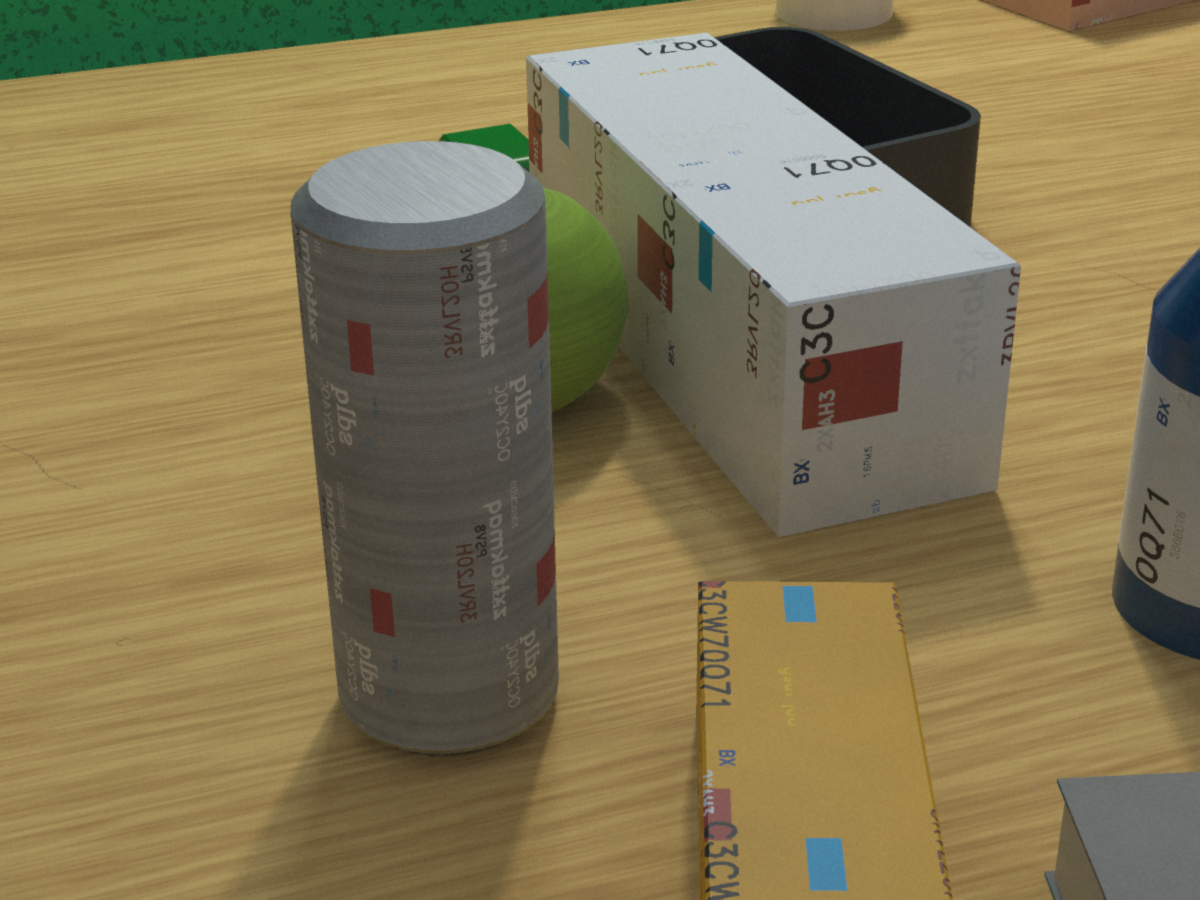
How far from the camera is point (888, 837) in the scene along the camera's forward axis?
0.366 meters

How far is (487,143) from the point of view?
74.0 cm

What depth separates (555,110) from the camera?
0.647 m

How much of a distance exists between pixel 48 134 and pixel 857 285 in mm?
433

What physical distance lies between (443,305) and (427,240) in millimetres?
14

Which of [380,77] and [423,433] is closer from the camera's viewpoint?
[423,433]

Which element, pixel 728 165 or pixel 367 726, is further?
pixel 728 165

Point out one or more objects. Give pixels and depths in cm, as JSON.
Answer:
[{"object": "box", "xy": [782, 282], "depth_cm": 50.5}]

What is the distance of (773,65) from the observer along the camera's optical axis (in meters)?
0.789

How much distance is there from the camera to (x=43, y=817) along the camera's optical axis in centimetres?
43.4

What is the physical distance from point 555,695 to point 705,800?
0.302 feet

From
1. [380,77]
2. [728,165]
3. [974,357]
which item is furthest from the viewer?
[380,77]

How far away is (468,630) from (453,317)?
0.077 meters

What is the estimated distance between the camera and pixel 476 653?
0.433 metres

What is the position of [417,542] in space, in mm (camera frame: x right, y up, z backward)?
(-39, -20, -416)

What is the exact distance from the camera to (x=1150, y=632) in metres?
0.486

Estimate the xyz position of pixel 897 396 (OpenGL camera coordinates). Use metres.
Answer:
(0.080, 0.014, -0.520)

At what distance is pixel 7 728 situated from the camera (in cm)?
46.2
